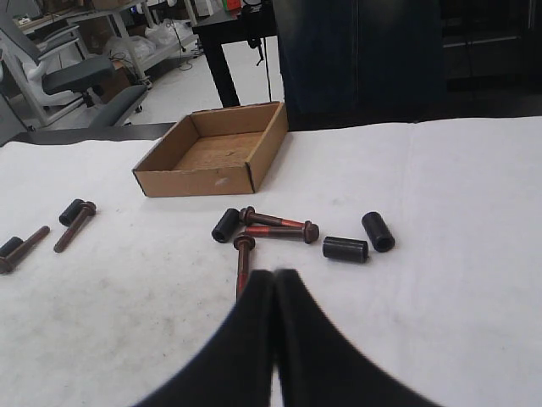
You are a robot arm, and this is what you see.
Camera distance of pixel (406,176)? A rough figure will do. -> Roughly 16 in
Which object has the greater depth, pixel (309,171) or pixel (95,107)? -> Pixel (95,107)
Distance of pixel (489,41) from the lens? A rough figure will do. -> Roughly 93 in
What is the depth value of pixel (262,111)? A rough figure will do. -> Roughly 22 in
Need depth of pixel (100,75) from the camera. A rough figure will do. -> Roughly 112 in
